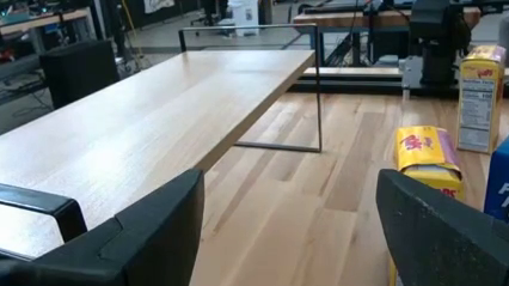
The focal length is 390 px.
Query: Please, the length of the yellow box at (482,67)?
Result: 0.136 metres.
